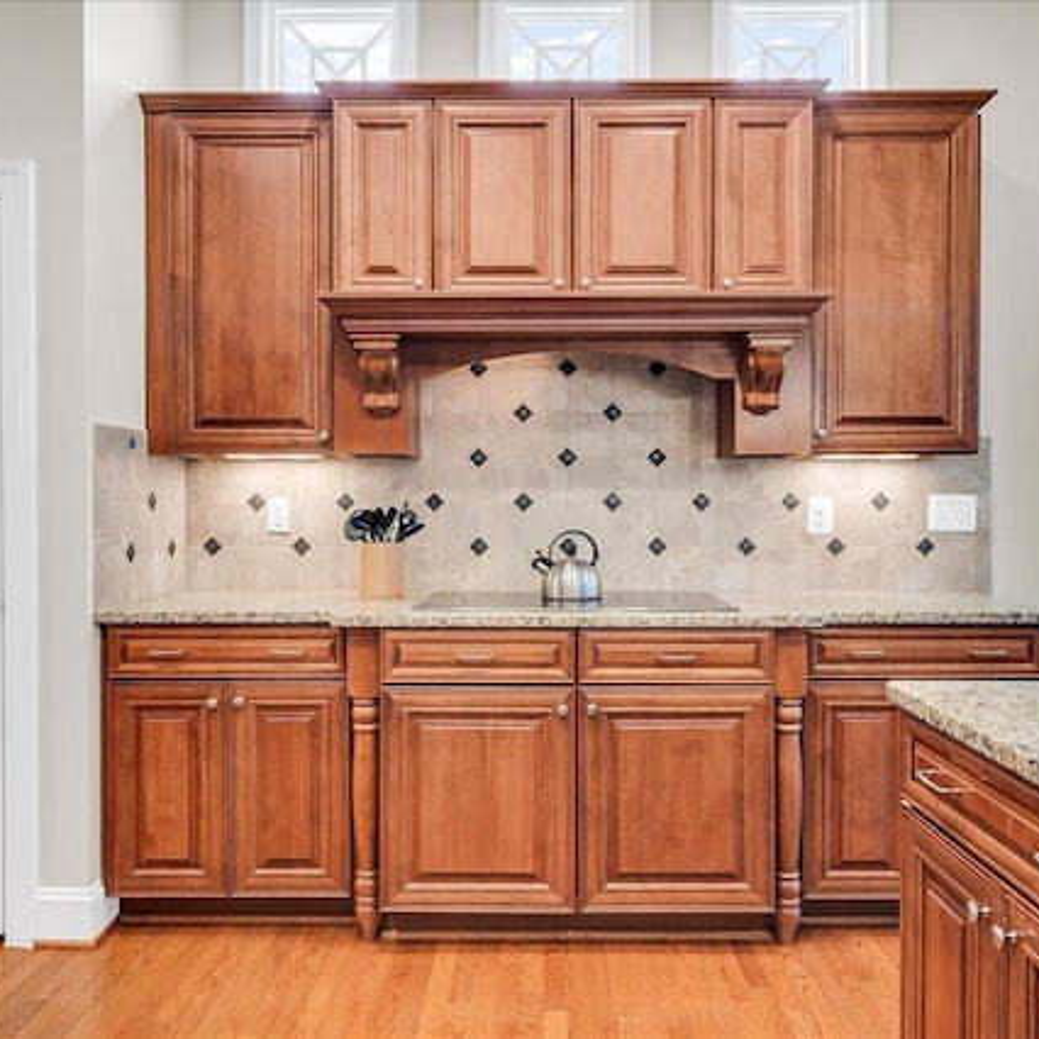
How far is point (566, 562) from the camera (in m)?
3.043
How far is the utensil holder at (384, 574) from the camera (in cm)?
318.9
